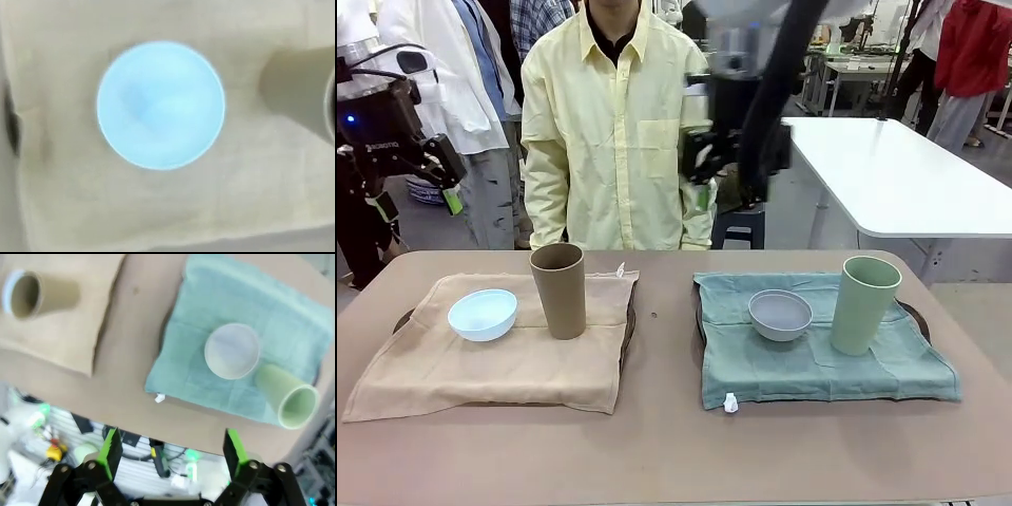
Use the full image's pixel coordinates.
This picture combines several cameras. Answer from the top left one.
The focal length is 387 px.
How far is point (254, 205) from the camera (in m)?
0.428
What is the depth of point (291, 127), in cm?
41.3
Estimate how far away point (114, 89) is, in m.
0.351
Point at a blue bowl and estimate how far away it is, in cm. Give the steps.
Position in the image: (160, 104)
Edges: (161, 40), (161, 170)
Apparent size = 170 - 40 = 130 px
Real size: about 11.5 cm
Depth = focal length * real size / apparent size = 387 * 11.5 / 130 = 34.2 cm
